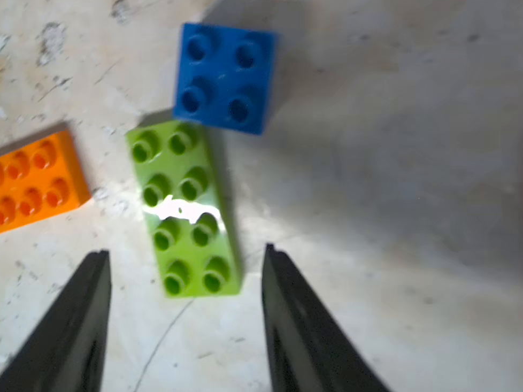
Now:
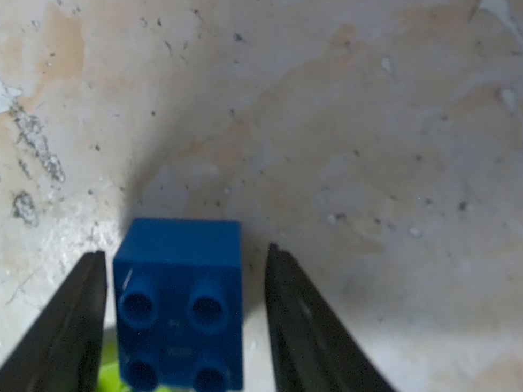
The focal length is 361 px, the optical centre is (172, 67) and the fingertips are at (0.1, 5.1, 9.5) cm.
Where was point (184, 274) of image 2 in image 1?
[235, 32]
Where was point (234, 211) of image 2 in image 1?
[277, 25]
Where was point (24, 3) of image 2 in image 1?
out of view
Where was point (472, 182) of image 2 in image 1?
[484, 18]
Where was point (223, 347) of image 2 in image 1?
[251, 86]
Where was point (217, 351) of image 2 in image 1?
[247, 89]
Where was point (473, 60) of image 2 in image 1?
out of view
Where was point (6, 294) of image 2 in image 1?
[97, 75]
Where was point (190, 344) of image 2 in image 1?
[230, 85]
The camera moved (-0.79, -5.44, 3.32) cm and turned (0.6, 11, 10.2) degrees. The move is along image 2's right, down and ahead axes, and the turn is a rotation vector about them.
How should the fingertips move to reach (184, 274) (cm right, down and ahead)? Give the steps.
Match in image 1: (235, 32)
Lens distortion: small
With the camera's turn undone = (235, 32) rotated by (-0.6, -11, -10.2) degrees = (159, 32)
Shift in y = 32 − 274 = -242 px
Pixels from centre = 32 − 67 = -35 px
Depth = (focal length × move down − pixels from centre × move ahead) ÷ shift = (361 × (-5.44) − (-35) × 3.32) ÷ (-242) = (-1963.84 − (-116.2)) ÷ (-242) = -1847.64 ÷ (-242) = 7.6 cm
Right of the camera ≈ 0.2 cm
Down from the camera ≈ 4.1 cm
From the fingertips = (right, down, depth) − fingertips = (0.2, 4.1, 7.6) − (0.1, 5.1, 9.5) = (0.1, -1.0, -1.9) cm
Would closing now pinch that exact spot? maybe
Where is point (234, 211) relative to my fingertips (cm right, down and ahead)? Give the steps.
Match in image 1: (277, 25)
Lens distortion: small
With the camera's turn undone = (277, 25) rotated by (-0.6, -11, -10.2) degrees = (197, 19)
Shift in y = 19 − 211 = -192 px
Pixels from centre = 19 − 67 = -48 px
Depth = (focal length × move down − pixels from centre × move ahead) ÷ shift = (361 × (-5.44) − (-48) × 3.32) ÷ (-192) = (-1963.84 − (-159.36)) ÷ (-192) = -1804.48 ÷ (-192) = 9.4 cm
Right of the camera ≈ 1.6 cm
Down from the camera ≈ 3.5 cm
From the fingertips = (right, down, depth) − fingertips = (1.6, 3.5, 9.4) − (0.1, 5.1, 9.5) = (1.5, -1.6, -0.1) cm
Would closing now pinch that exact spot? maybe
